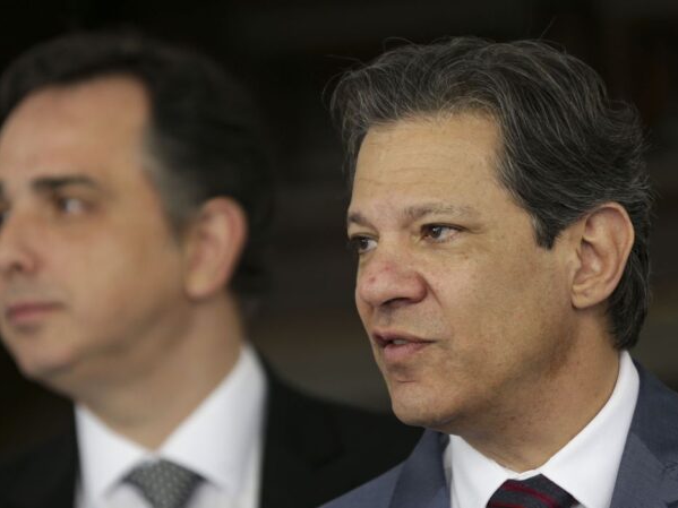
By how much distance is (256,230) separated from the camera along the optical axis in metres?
7.64

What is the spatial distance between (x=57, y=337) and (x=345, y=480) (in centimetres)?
66

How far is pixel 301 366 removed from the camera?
987 cm

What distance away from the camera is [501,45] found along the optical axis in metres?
4.88

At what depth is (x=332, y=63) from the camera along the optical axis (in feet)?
30.8

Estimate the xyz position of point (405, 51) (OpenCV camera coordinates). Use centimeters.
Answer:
(10, -29, 499)

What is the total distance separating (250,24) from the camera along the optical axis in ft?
31.2

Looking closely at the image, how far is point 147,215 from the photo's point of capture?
23.5 feet

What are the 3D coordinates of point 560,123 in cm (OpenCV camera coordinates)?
(31, -18, 476)

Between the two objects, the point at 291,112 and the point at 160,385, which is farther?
the point at 291,112

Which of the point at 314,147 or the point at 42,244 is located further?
the point at 314,147

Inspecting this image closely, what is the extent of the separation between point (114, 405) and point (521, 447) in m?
2.30

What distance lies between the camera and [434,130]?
4.74 m

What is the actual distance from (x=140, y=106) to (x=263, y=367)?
2.25 ft

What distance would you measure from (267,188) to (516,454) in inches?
119

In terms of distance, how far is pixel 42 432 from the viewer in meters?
9.92

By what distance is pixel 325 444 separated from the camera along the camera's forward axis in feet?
22.0

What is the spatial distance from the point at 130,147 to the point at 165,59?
1.56 feet

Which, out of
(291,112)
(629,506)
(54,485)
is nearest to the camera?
(629,506)

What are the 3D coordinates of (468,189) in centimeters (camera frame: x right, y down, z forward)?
(17, -9, 465)

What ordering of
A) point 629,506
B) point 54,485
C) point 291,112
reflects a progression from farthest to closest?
point 291,112 → point 54,485 → point 629,506

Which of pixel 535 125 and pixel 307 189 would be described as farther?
pixel 307 189

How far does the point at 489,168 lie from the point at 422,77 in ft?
0.70
